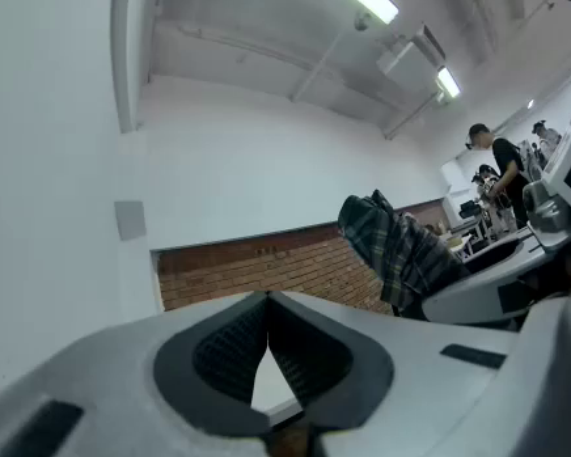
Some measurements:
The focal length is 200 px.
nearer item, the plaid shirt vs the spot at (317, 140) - The plaid shirt.
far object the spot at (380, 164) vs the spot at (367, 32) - The spot at (380, 164).
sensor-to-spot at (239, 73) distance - 6 feet.
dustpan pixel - Dustpan not visible.
